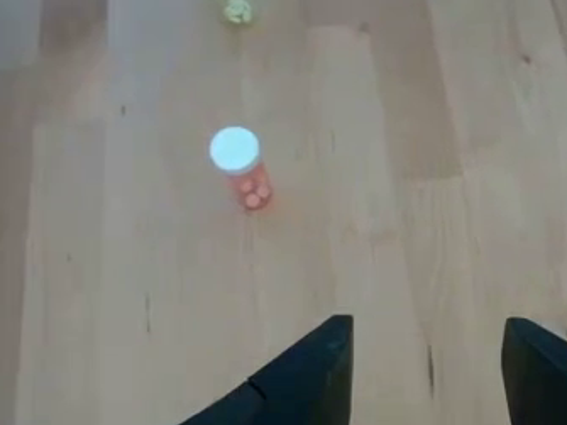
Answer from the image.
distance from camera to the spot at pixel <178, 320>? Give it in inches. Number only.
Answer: 13.6
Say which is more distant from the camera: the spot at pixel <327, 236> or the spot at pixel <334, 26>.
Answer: spot at pixel <334, 26>
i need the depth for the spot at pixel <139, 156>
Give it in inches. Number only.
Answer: 15.5
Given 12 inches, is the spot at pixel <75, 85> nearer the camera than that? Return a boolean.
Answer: false
